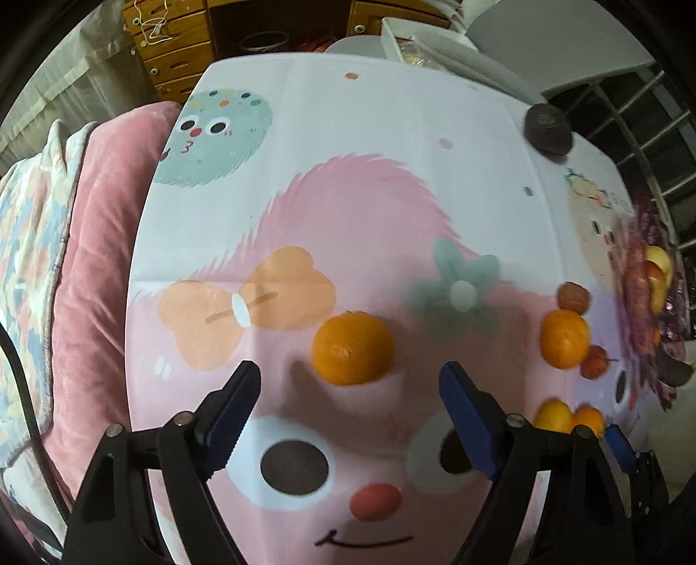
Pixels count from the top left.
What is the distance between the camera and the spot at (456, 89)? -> Approximately 21.1 cm.
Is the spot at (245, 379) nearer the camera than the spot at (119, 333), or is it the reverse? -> It's the spot at (245, 379).
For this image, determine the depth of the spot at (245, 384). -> Estimated at 10.2 cm.
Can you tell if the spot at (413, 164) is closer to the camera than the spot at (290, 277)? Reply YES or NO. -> NO.
